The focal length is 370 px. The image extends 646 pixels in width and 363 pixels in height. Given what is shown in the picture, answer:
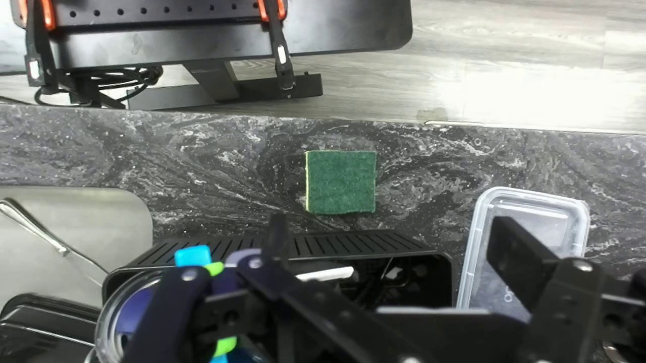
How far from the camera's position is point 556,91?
149.3 cm

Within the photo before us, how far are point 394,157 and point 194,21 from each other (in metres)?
0.285

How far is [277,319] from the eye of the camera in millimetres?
97

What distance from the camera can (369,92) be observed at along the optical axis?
1.344 metres

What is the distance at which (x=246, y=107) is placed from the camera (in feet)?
4.059

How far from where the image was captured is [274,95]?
1220 millimetres

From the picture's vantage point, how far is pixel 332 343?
0.260 feet

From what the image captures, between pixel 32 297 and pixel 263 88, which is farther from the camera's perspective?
pixel 263 88

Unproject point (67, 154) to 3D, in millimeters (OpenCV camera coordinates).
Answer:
(-273, -31, 398)

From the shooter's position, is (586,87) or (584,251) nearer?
(584,251)

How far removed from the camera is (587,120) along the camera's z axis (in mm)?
1524

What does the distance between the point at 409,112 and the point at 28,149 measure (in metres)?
1.196

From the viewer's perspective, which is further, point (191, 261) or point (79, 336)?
point (79, 336)

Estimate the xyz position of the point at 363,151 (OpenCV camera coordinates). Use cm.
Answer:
(4.9, -3.7, 44.0)

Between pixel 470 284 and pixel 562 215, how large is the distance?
0.512ft

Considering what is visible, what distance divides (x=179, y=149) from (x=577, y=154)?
50.6cm

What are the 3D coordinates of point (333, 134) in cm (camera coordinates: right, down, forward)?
(1.3, -5.7, 44.0)

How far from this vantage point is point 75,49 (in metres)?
0.418

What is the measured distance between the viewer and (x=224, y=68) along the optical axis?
2.674ft

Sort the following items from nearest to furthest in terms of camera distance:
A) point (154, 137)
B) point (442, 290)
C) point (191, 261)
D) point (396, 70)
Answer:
point (191, 261) < point (442, 290) < point (154, 137) < point (396, 70)

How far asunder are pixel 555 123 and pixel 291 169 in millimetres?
1466

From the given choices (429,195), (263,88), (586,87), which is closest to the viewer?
(429,195)

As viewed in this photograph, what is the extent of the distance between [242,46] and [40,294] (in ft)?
1.523
